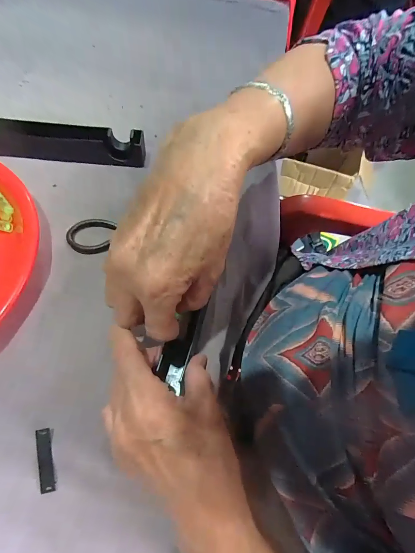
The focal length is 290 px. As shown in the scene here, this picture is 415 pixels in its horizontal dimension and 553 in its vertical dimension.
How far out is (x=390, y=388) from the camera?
0.183 m

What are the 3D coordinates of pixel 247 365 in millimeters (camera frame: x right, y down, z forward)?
(44, 100, 308)

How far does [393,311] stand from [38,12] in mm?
619

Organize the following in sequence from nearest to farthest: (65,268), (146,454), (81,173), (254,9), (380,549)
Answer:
(146,454)
(380,549)
(65,268)
(81,173)
(254,9)

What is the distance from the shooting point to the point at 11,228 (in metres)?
0.289

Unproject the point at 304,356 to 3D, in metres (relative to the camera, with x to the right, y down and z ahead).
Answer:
(0.086, 0.073, 0.252)

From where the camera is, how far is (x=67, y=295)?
0.268 meters

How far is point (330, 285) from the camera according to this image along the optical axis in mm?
295

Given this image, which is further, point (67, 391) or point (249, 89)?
point (67, 391)

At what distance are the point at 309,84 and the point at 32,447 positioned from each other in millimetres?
354

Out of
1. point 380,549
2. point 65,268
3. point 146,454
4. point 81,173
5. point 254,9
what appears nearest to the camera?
point 146,454

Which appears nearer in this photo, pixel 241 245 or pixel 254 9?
pixel 241 245

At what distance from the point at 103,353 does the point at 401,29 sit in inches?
13.60

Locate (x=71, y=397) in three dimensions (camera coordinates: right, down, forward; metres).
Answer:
(-0.120, 0.107, 0.236)

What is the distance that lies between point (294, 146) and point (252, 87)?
7.3 centimetres

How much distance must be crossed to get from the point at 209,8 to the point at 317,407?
2.053 ft

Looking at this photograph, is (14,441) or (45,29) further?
(45,29)

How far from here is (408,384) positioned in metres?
0.175

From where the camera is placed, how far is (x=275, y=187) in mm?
353

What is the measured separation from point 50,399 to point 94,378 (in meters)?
0.039

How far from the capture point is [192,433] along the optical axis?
165mm

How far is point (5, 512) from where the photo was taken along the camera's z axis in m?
0.188

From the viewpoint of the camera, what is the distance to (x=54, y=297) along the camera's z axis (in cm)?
26.5
